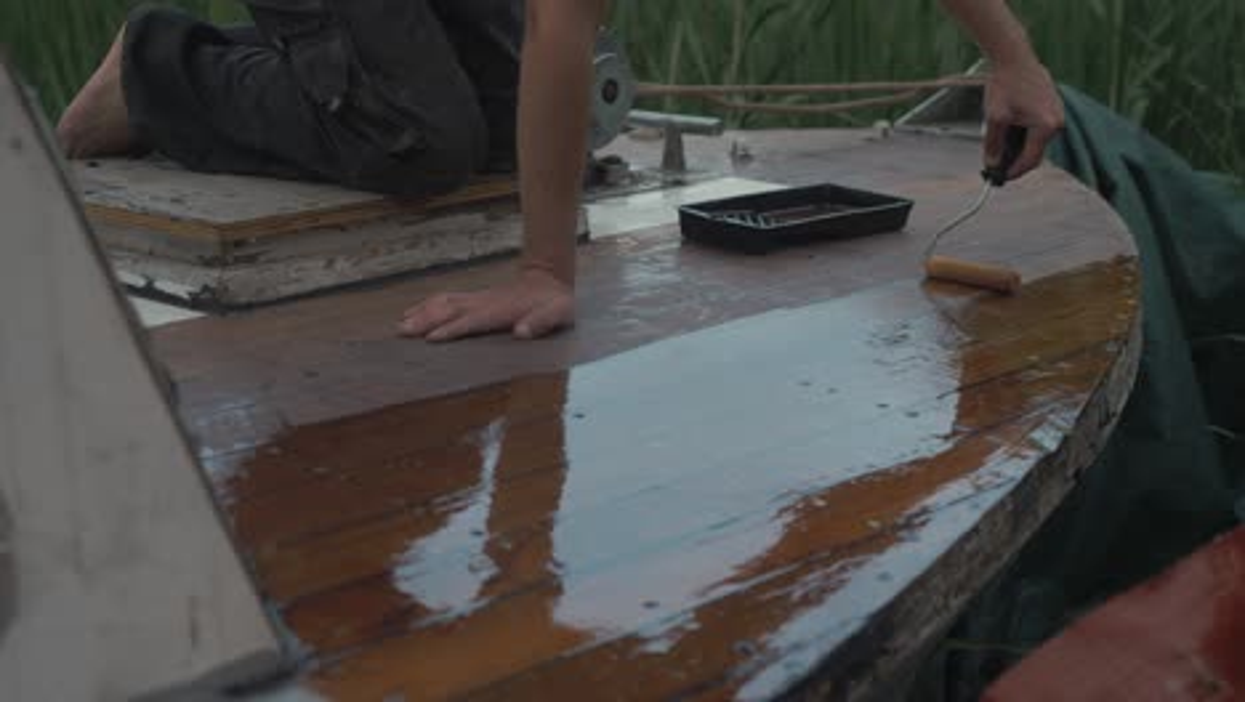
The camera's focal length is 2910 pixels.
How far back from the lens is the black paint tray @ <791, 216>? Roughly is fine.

346 centimeters.

